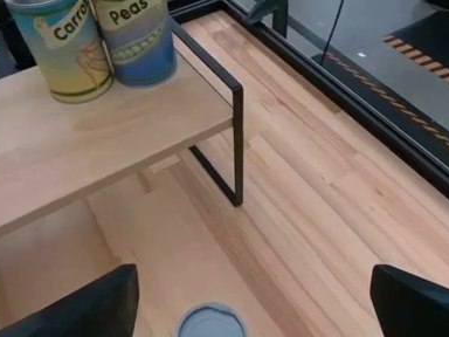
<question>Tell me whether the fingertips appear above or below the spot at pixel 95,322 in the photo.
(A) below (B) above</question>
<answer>B</answer>
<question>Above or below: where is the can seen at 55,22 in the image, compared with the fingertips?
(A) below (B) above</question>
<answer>B</answer>
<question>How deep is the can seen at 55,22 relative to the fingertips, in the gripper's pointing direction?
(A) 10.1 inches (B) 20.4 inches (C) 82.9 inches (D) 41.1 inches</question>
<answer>A</answer>
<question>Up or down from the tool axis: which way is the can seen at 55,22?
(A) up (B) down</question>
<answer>A</answer>
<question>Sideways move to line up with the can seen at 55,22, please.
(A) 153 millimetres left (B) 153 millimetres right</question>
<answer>A</answer>
